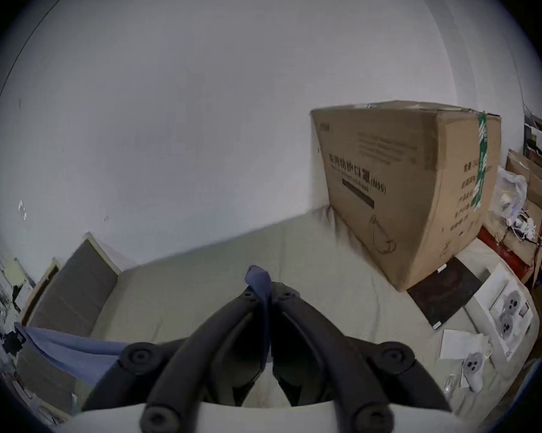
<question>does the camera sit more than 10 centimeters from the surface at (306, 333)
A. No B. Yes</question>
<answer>A</answer>
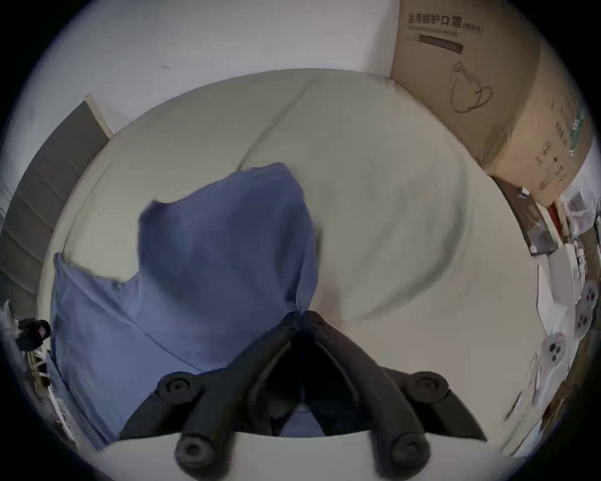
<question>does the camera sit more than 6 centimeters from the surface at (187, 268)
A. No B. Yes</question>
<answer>B</answer>
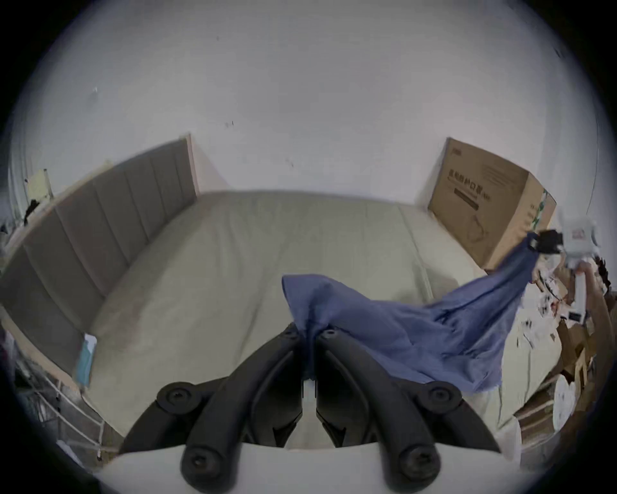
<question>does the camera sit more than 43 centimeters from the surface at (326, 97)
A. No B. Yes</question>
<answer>B</answer>
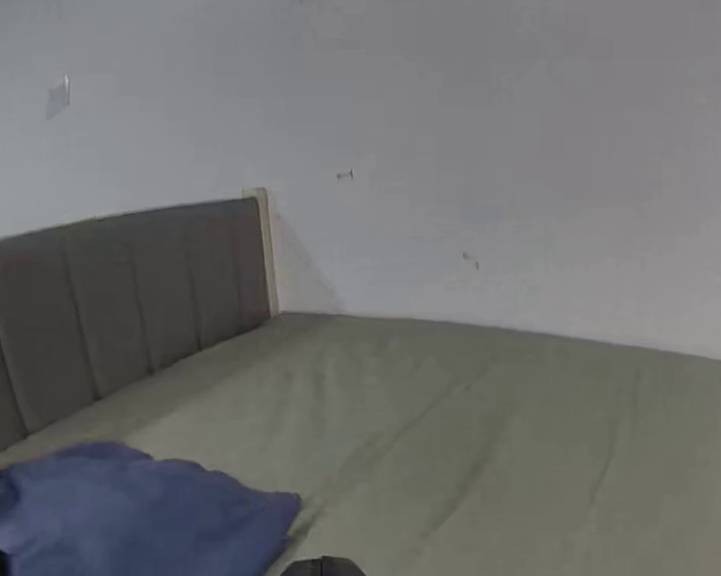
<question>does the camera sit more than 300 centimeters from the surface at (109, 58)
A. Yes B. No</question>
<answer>B</answer>
